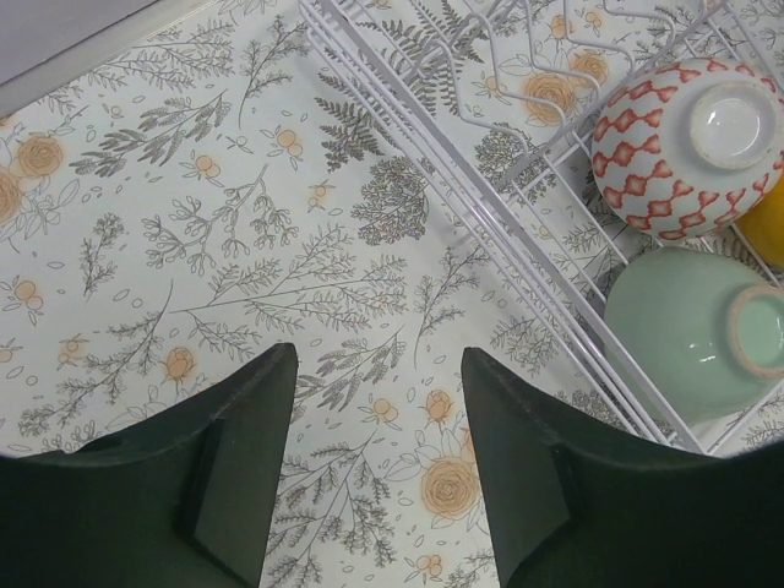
The lateral correction needed for the pale mint bowl at (698,319) is to the right.
To line up with the yellow bowl at (761,223), the gripper must shift right.
The yellow bowl at (761,223) sits 32.5 centimeters from the camera.
